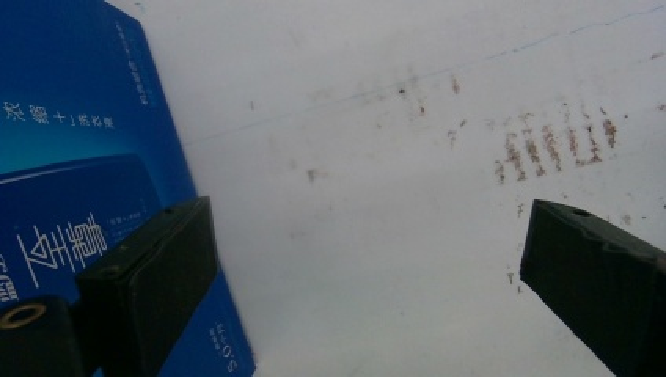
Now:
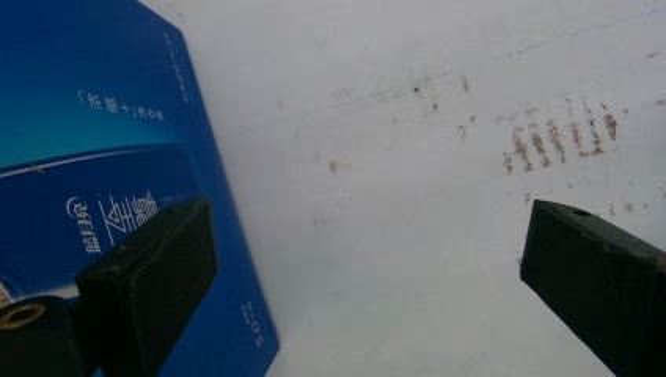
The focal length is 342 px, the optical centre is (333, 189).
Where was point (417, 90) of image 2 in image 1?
[402, 91]
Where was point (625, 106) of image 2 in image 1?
[625, 111]
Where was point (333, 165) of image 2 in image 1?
[312, 173]
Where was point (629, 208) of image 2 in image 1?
[626, 219]
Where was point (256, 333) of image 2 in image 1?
[228, 358]
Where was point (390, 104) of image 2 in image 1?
[373, 107]
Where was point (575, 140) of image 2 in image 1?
[572, 147]
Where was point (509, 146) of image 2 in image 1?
[502, 154]
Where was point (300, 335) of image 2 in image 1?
[278, 354]
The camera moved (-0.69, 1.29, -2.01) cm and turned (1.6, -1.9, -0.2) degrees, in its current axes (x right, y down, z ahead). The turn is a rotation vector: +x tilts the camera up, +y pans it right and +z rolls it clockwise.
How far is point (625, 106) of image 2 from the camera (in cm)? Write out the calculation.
Same point in image 1: (625, 111)
Lens distortion: small
Without the rotation = (625, 111) rotated by (-1.6, 1.9, 0.2) degrees = (644, 120)
Disparity in x = 644 − 625 = 19 px
Pixels from centre = 644 − 333 = 311 px
Depth = (focal length × move right − pixels from centre × move ahead) ÷ disparity = (342 × (-0.69) − 311 × (-2.01)) ÷ 19 = (-235.98 − (-625.11)) ÷ 19 = 389.13 ÷ 19 = 20.5 cm
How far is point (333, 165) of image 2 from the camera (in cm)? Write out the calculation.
Same point in image 1: (312, 173)
Lens distortion: small
Without the rotation = (312, 173) rotated by (-1.6, 1.9, 0.2) degrees = (323, 183)
Disparity in y = 183 − 165 = 18 px
Pixels from centre = 183 − 189 = -6 px
Depth = (focal length × move down − pixels from centre × move ahead) ÷ disparity = (342 × 1.29 − (-6) × (-2.01)) ÷ 18 = (441.18 − 12.06) ÷ 18 = 429.12 ÷ 18 = 23.8 cm
